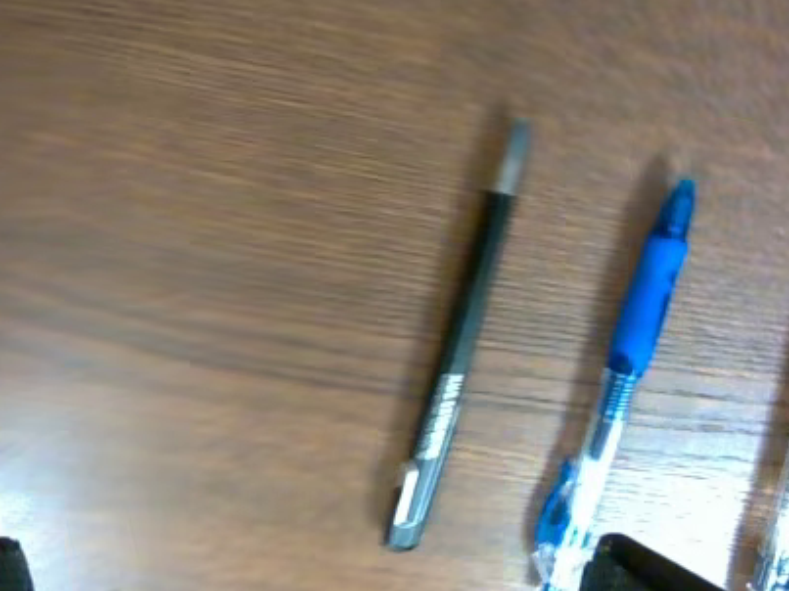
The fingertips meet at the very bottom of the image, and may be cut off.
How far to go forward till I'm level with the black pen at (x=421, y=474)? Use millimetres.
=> 93 mm along the approach axis.
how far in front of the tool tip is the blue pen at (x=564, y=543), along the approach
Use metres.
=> Roughly 0.089 m.
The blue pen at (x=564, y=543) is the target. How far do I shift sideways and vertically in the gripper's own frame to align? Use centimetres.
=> The sideways and vertical offset from the gripper's axis to the blue pen at (x=564, y=543) is 8.3 cm to the right and 7.9 cm down.
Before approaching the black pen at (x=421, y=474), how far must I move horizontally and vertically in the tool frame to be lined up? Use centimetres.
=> Move the gripper 3.4 cm to the right and 5.3 cm down.
